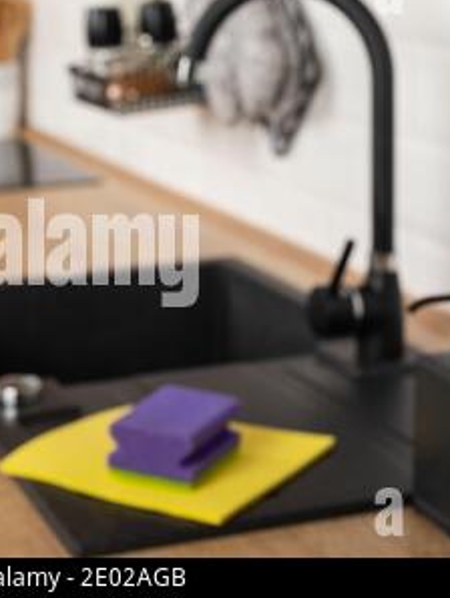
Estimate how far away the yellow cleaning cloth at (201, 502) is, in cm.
98.2
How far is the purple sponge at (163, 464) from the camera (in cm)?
94.9
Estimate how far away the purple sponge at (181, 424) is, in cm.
95.0
